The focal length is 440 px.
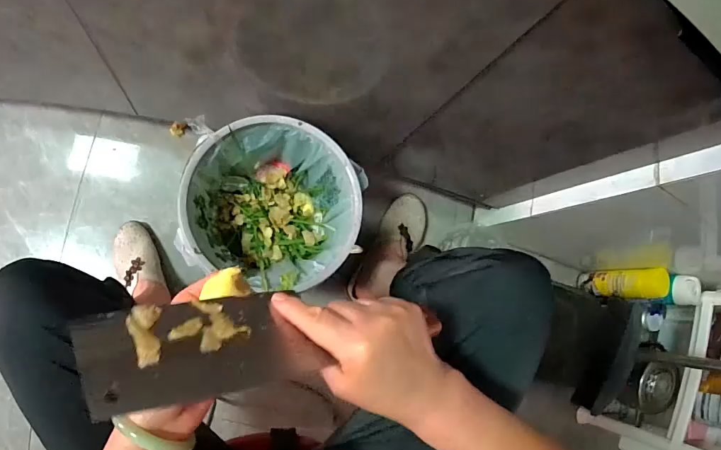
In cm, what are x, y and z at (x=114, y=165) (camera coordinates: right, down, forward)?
(-49.3, -13.4, 78.3)

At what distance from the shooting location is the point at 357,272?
2.827 ft

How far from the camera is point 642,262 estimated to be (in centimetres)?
89.4

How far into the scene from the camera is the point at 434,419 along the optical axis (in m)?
0.302

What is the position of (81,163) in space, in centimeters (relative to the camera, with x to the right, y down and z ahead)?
(-57.0, -14.4, 76.8)

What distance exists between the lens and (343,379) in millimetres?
297

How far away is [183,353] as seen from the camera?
0.256 meters

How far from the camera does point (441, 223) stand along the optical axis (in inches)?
37.31

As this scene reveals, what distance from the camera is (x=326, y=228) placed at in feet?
2.340

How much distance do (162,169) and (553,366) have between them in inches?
41.61

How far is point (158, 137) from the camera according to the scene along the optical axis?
81.4 cm

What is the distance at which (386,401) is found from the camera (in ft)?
0.968

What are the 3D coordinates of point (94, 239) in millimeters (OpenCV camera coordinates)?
(-520, 20, 743)
